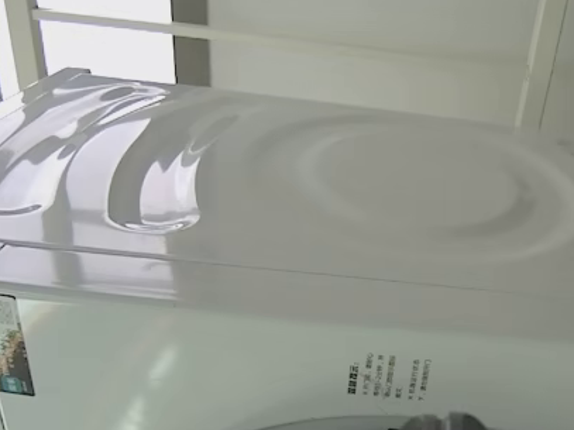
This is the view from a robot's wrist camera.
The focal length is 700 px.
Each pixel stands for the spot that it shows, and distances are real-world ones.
point-to-point distance pixel (137,367)–pixel (265,416): 8 centimeters
pixel (113,333) observed depth: 40 centimeters
sensor-to-pixel (137,367) distance: 40 centimeters
camera-to-pixel (265,416) distance: 40 centimeters
